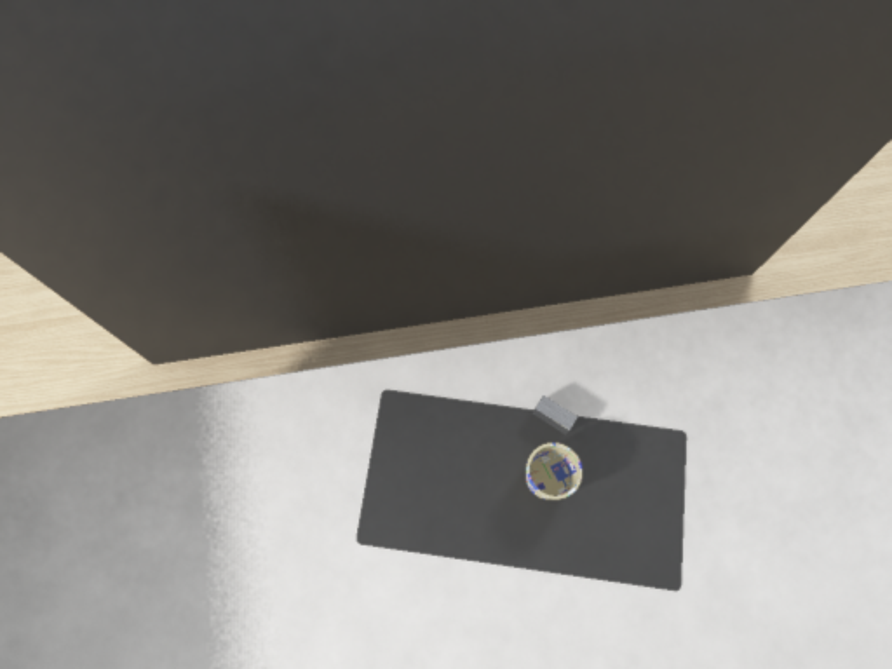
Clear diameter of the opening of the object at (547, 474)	0.06 m
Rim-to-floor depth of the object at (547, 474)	0.05 m
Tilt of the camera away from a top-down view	19 deg
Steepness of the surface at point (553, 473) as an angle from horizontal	0 deg
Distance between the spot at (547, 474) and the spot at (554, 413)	0.08 m
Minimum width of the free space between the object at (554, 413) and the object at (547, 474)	0.03 m
